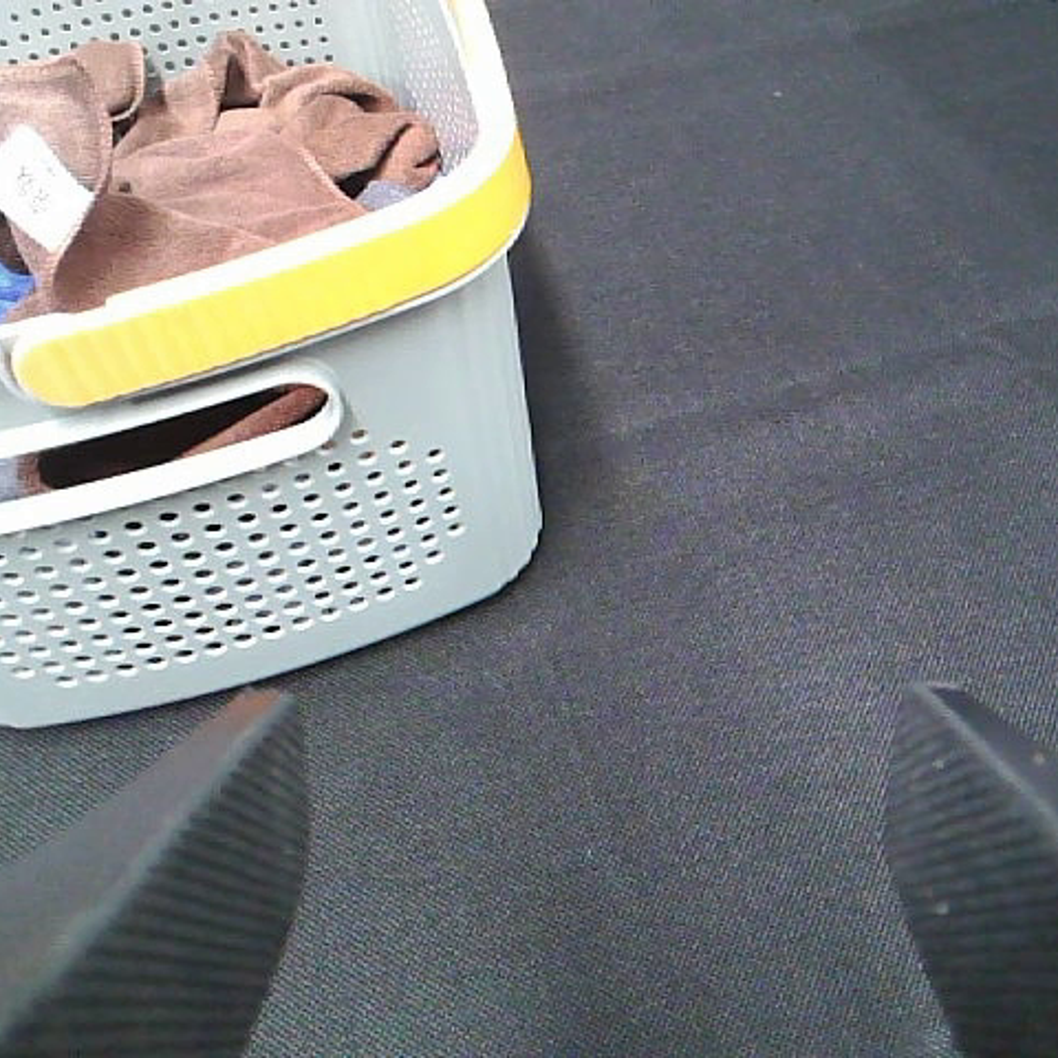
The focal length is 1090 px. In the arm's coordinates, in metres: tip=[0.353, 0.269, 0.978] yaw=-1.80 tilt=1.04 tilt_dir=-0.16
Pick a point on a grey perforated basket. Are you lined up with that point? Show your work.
Grey perforated basket: at (223, 552)
Where the gripper would land, going straight down: below the picture
Offset right in the picture ≈ -0.133 m
Offset up in the picture ≈ 0.151 m
Picture right, in the arm's axes = (cos(yaw), sin(yaw)) = (cos(-1.80), sin(-1.80)) = (-0.227, -0.974)
Picture up, in the arm's axes = (-sin(yaw), cos(yaw)) = (0.974, -0.227)
Move = offset right × picture right + offset up × picture up = -0.133 × (-0.227, -0.974) + 0.151 × (0.974, -0.227) = (0.177, 0.095) m
Target = tip + move = (0.353, 0.269) + (0.177, 0.095) = (0.530, 0.364) m
Length of the move = √(0.177² + 0.095²) = 0.201 m
Lined up (within 0.02 m)? 0.201 ≥ 0.02, so no
